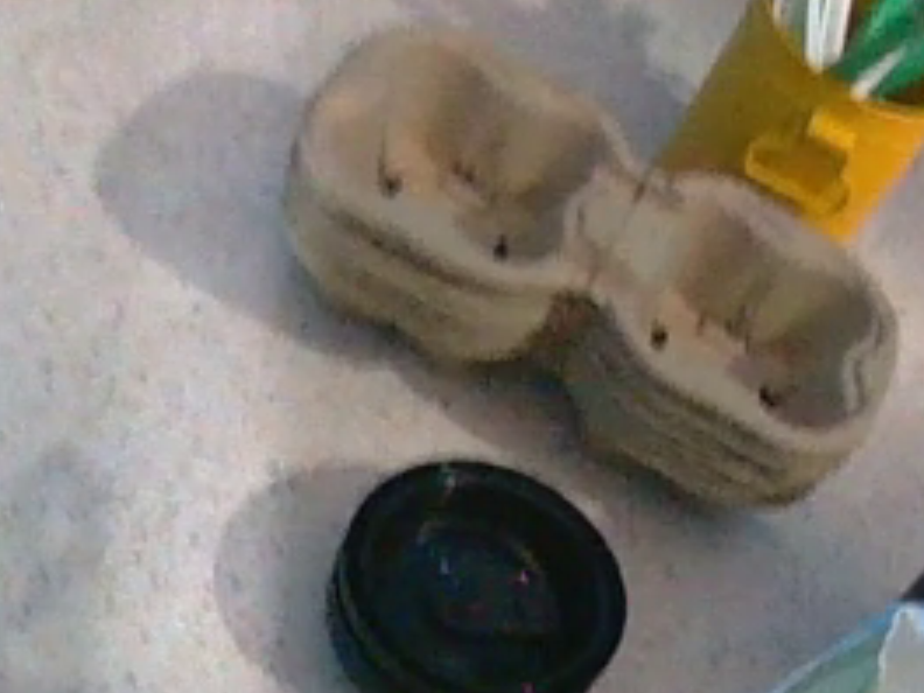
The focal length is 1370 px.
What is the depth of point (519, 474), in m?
0.45
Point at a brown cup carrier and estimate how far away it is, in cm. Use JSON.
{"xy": [523, 267], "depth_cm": 43.7}
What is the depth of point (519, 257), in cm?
47.4
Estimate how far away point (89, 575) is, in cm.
41.1
